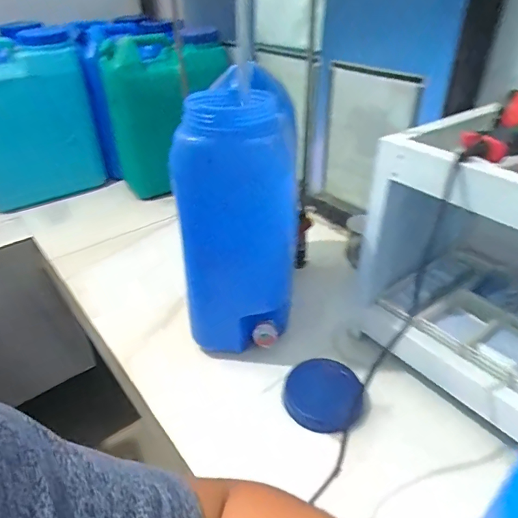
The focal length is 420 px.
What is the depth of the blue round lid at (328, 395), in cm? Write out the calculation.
Opposite edges: (282, 396), (363, 397)
True size ≈ 12.2 cm
Apparent size = √((363 − 282)² + (397 − 396)²) = 81 px
Depth = focal length × true size / apparent size = 420 × 12.2 / 81 = 63.3 cm
